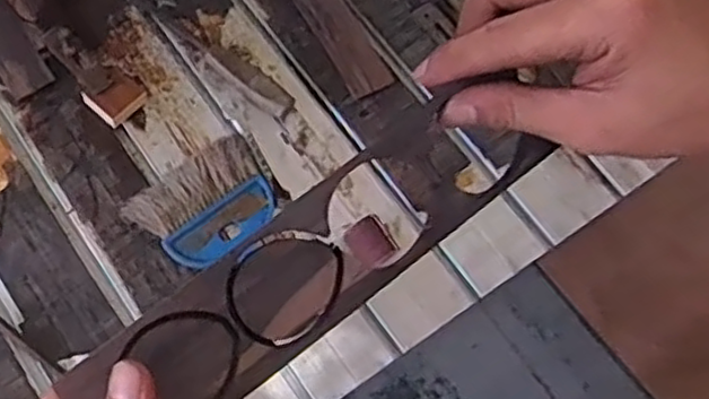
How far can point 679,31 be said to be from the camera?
295 millimetres

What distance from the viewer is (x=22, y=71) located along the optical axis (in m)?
0.772

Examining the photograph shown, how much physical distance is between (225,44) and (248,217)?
20.8 centimetres

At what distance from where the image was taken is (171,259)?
2.424ft

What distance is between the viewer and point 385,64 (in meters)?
0.865

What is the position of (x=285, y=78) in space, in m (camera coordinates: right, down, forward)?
(-0.082, -0.134, 0.844)

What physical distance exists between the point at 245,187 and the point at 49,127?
21.9 centimetres

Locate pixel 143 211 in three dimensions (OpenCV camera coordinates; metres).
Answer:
(-0.212, 0.012, 0.733)

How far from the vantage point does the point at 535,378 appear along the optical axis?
1562mm

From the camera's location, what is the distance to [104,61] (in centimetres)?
80.0

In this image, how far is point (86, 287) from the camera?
0.716 meters

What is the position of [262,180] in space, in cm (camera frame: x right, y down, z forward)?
(-10.0, -2.0, 78.7)

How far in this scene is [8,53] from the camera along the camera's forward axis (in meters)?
0.777

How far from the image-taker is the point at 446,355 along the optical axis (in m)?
1.540

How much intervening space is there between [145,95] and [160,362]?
0.565m
